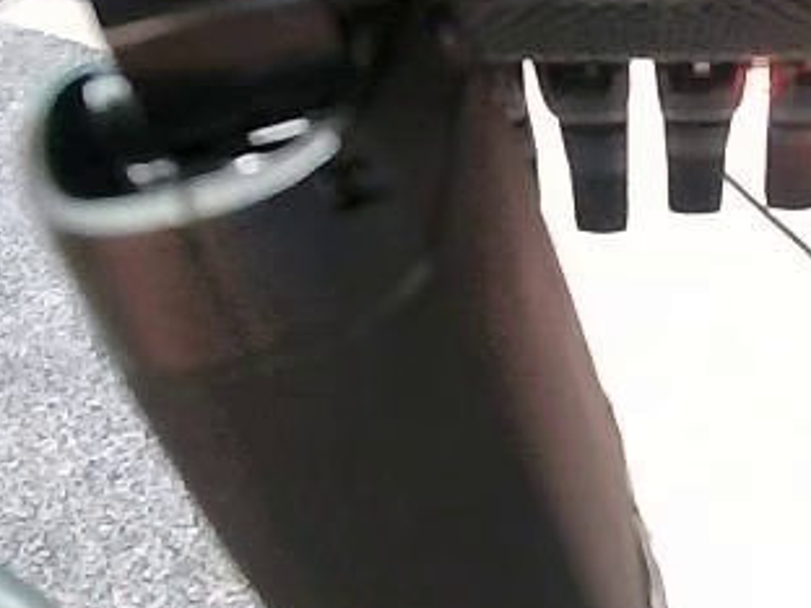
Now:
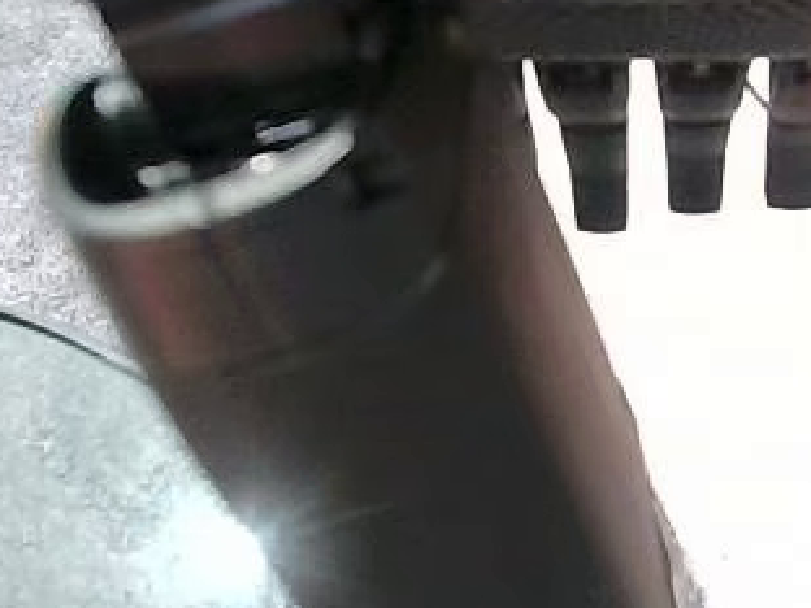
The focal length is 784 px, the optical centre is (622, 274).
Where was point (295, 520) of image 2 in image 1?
moved
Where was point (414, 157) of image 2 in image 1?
on the gripper
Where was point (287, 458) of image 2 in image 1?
moved
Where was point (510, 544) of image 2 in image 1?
moved
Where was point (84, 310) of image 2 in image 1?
[21, 398]
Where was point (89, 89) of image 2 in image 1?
on the gripper
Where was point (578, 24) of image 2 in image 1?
on the gripper
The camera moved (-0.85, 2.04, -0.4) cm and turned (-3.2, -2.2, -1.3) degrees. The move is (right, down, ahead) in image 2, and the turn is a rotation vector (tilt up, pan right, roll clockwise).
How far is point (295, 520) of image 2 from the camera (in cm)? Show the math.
In image 1: it moved, so can't triangulate
Depth ≈ 8.5 cm
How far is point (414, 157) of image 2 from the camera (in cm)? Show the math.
In image 1: it moves with the camera, so can't triangulate
Depth ≈ 6.7 cm
